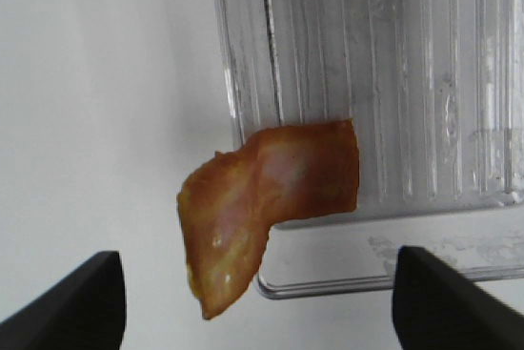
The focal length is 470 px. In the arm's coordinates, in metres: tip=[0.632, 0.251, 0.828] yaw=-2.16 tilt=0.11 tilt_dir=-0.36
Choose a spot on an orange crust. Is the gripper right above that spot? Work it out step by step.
Orange crust: pixel (293, 172)
Spot straight below the gripper: (258, 222)
Gap right in the image: about 0.015 m
Gap up in the image: about 0.003 m
Image right, in the arm's axes = (cos(yaw), sin(yaw)) = (cos(-2.16), sin(-2.16)) = (-0.556, -0.831)
Image up, in the arm's axes = (-sin(yaw), cos(yaw)) = (0.831, -0.556)
Move = gap right * image right + gap up * image up = 0.015 * (-0.556, -0.831) + 0.003 * (0.831, -0.556) = (-0.006, -0.014) m
Target = tip + move = (0.632, 0.251) + (-0.006, -0.014) = (0.626, 0.237) m
Distance to move = sqrt((-0.006)^2 + (-0.014)^2) = 0.015 m
Lined up (within 0.02 m)? 0.015 < 0.02, so yes
